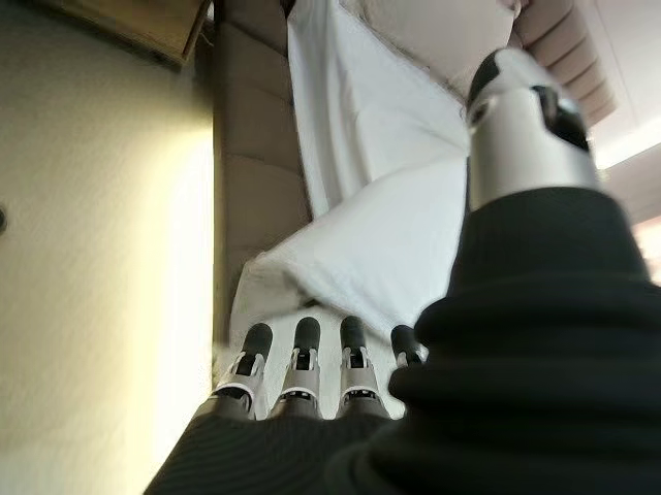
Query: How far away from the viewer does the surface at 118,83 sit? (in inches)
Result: Depth: 30 inches.
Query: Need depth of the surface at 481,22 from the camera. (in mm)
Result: 1026 millimetres or so.
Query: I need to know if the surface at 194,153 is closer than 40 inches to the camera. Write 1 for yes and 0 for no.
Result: 1
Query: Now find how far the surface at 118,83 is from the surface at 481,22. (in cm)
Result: Best guess: 106 centimetres.
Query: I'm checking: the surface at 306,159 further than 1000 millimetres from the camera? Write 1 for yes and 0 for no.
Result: 0
